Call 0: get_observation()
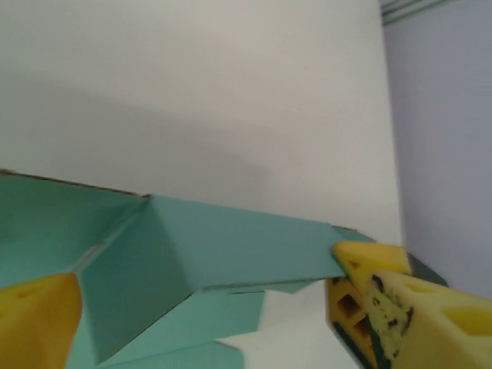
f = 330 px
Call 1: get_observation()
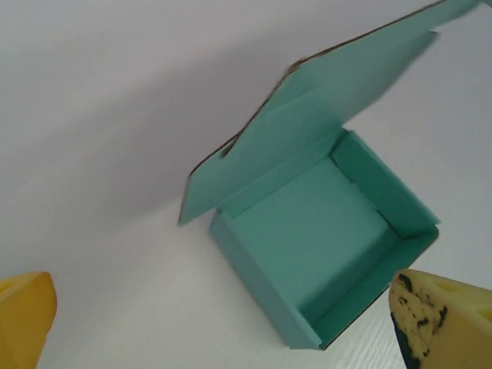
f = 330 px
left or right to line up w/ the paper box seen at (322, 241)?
Easy: right.

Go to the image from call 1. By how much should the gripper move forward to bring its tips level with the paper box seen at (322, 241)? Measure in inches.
6.1 inches or so.

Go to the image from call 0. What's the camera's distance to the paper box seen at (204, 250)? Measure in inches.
Around 4.7 inches.

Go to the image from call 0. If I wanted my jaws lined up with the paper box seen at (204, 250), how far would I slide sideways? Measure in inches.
Something like 0.3 inches to the left.

